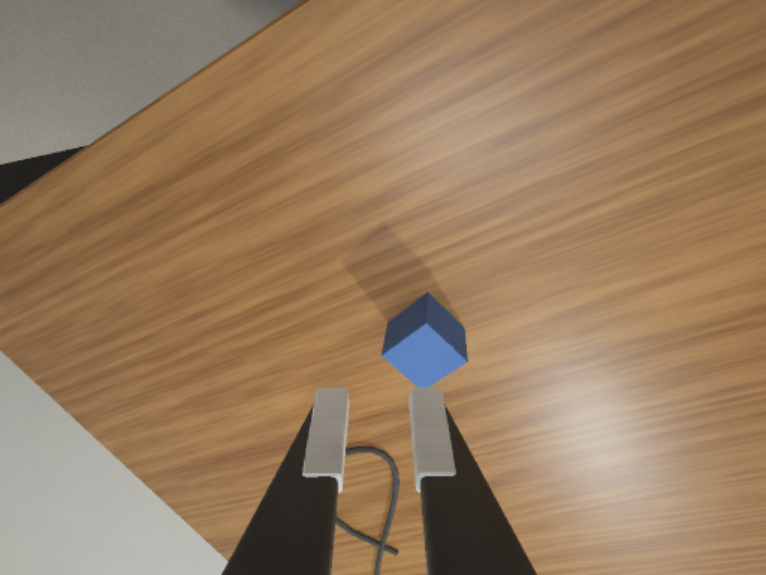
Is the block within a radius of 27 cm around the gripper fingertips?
Yes
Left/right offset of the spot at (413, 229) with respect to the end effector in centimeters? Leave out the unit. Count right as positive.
2.0
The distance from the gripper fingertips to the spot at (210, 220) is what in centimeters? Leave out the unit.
18.1
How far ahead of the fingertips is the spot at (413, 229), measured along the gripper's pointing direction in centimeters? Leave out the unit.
13.2
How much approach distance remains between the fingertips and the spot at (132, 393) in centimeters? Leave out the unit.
15.0
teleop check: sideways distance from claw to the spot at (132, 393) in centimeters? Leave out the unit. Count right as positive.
-20.4
